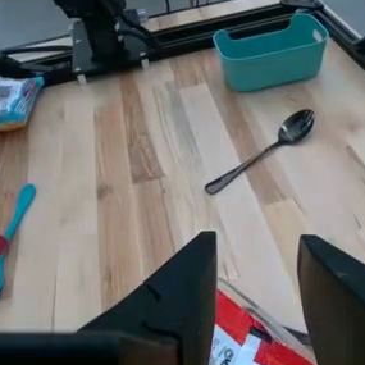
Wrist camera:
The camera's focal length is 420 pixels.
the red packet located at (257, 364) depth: 21.1 cm
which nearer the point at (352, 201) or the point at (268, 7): the point at (352, 201)
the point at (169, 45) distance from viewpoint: 71.3 cm
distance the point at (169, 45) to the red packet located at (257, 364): 60.3 cm
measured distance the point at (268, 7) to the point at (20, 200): 54.3 cm
